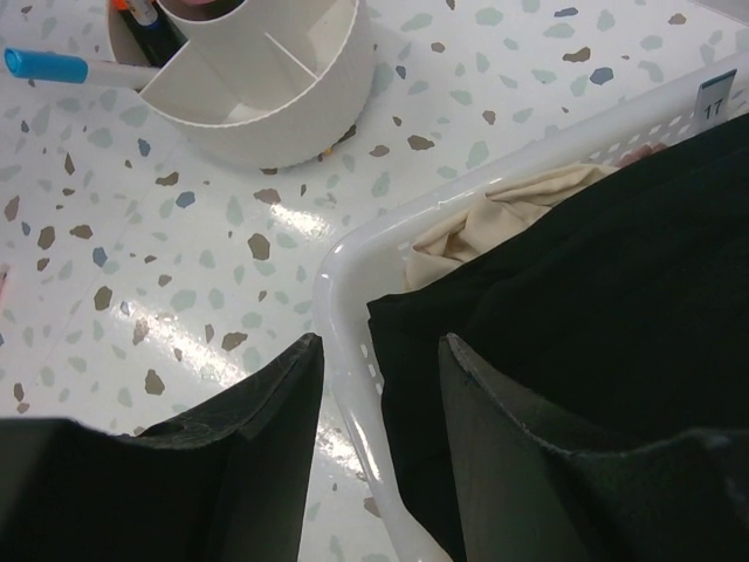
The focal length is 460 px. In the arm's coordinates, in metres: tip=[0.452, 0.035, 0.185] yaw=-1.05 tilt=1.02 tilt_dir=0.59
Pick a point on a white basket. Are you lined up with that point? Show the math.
White basket: pixel (363, 269)
Spot straight below the gripper: (397, 346)
Offset right in the picture ~ -0.017 m
Offset up in the picture ~ 0.037 m
Picture right, in the arm's axes = (cos(yaw), sin(yaw)) = (cos(-1.05), sin(-1.05)) = (0.498, -0.867)
Picture up, in the arm's axes = (-sin(yaw), cos(yaw)) = (0.867, 0.498)
Move = offset right * picture right + offset up * picture up = -0.017 * (0.498, -0.867) + 0.037 * (0.867, 0.498) = (0.024, 0.033) m
Goal = tip + move = (0.452, 0.035) + (0.024, 0.033) = (0.476, 0.068) m
Length of the move = sqrt(0.024**2 + 0.033**2) = 0.041 m
Lined up (within 0.02 m)? 0.041 >= 0.02, so no
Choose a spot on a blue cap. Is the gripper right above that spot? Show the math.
Blue cap: pixel (32, 64)
Spot straight below the gripper: (397, 346)
Offset right in the picture ~ -0.160 m
Offset up in the picture ~ 0.124 m
Picture right, in the arm's axes = (cos(yaw), sin(yaw)) = (cos(-1.05), sin(-1.05)) = (0.498, -0.867)
Picture up, in the arm's axes = (-sin(yaw), cos(yaw)) = (0.867, 0.498)
Move = offset right * picture right + offset up * picture up = -0.160 * (0.498, -0.867) + 0.124 * (0.867, 0.498) = (0.028, 0.200) m
Goal = tip + move = (0.452, 0.035) + (0.028, 0.200) = (0.480, 0.235) m
Length of the move = sqrt(0.028**2 + 0.200**2) = 0.202 m
Lined up (within 0.02 m)? 0.202 >= 0.02, so no
